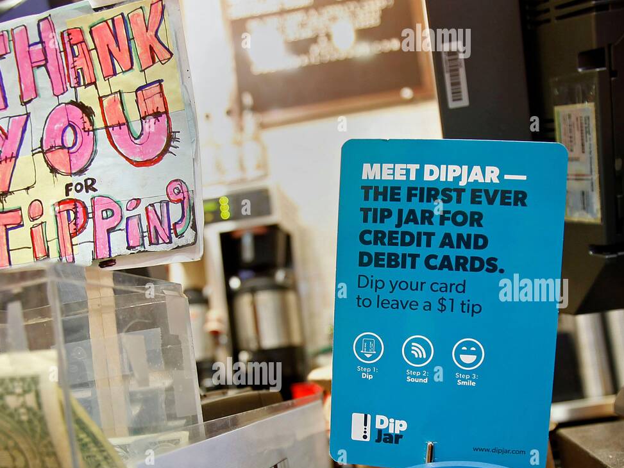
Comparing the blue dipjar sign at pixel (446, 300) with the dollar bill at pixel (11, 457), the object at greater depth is the blue dipjar sign.
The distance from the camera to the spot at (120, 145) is 520 millimeters.
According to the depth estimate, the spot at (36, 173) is 528 millimeters from the camera.
